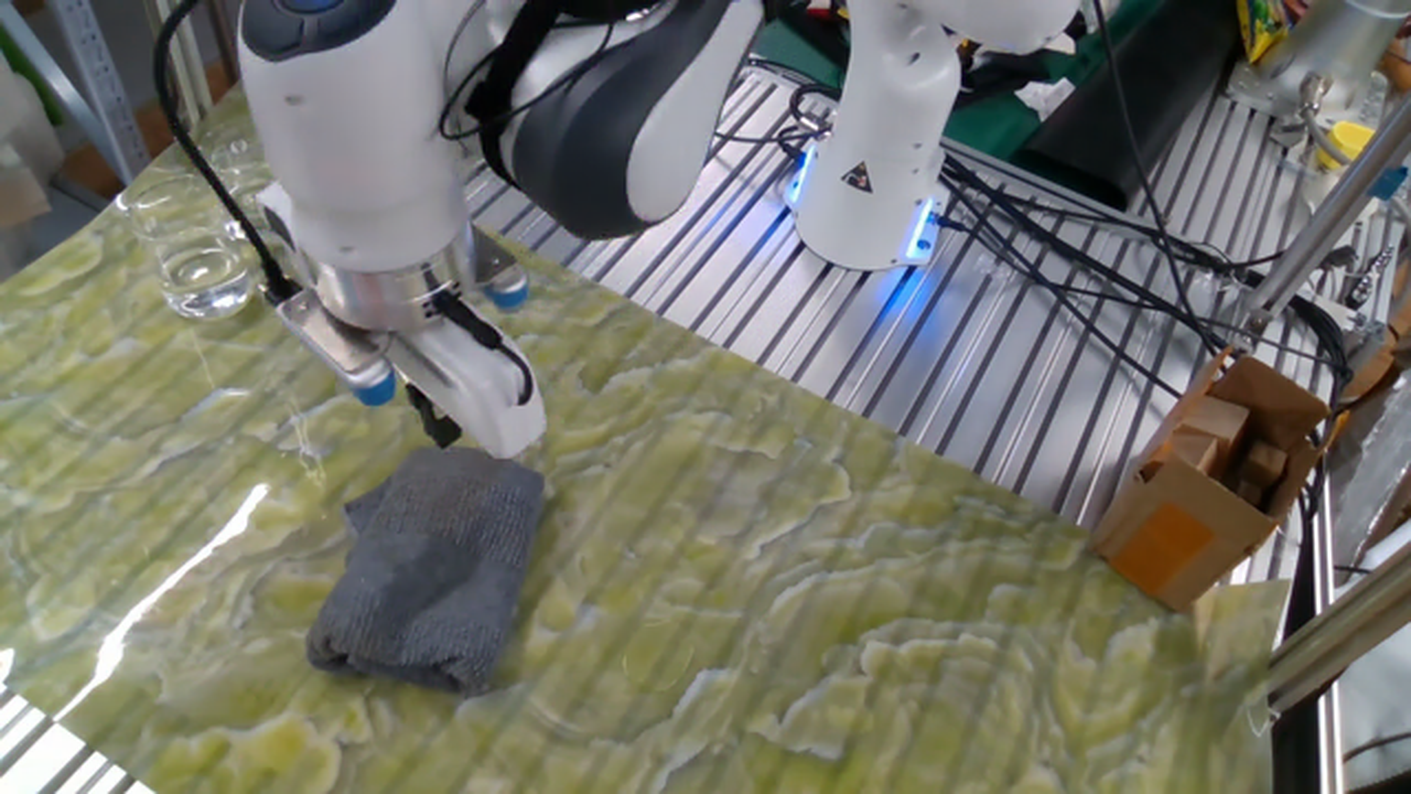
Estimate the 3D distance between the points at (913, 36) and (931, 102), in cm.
6.4
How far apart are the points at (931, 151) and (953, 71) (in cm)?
8.7
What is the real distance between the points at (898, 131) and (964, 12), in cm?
15.1
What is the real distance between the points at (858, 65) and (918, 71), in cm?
5.9
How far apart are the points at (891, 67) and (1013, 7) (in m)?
0.142
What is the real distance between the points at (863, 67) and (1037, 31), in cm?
17.6
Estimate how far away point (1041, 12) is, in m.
0.830
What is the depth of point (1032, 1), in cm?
82.4
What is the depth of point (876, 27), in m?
0.931
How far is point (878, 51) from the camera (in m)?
0.943
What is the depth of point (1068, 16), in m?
0.848
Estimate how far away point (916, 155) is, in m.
1.017
